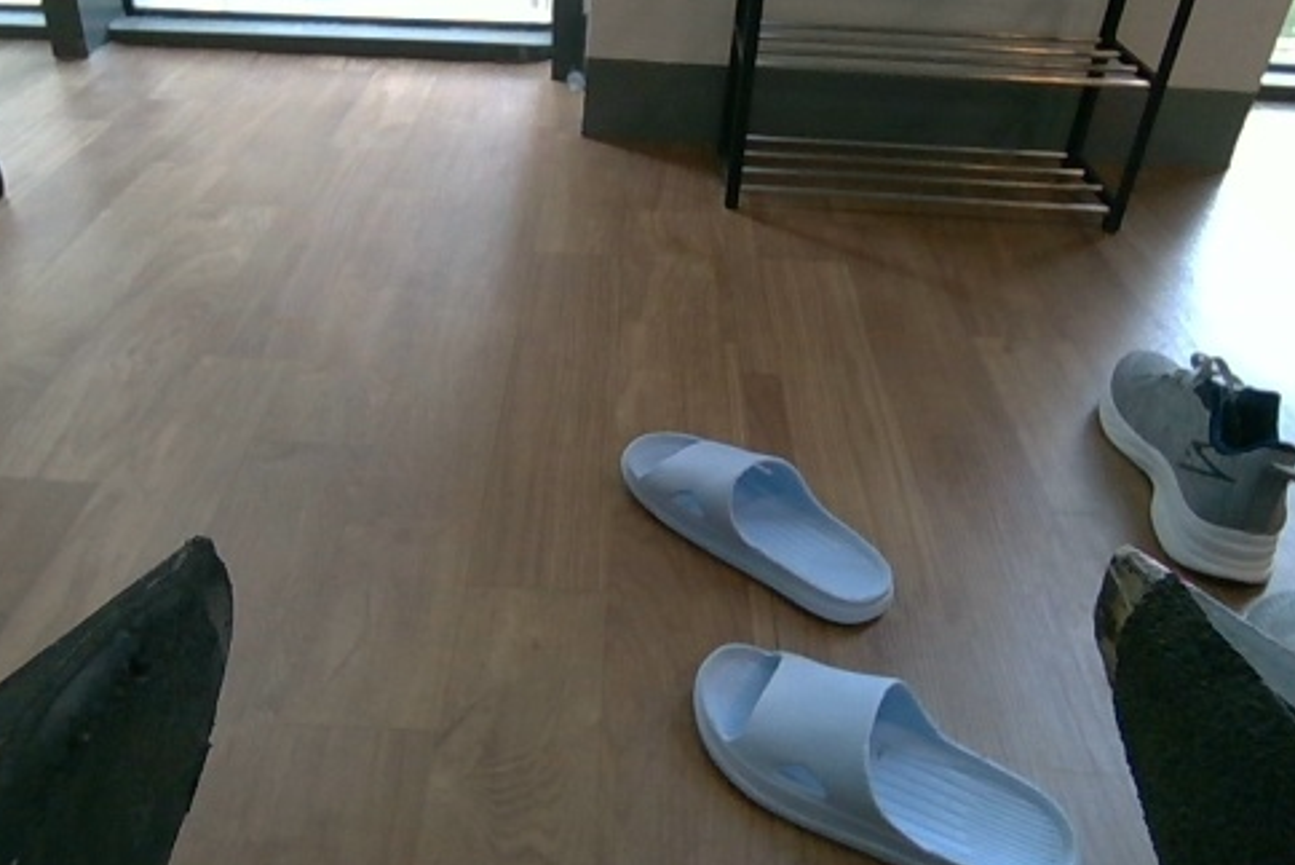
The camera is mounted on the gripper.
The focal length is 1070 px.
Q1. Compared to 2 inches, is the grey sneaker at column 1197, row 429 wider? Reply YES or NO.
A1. YES.

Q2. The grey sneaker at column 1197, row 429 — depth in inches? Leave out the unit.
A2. 31.4

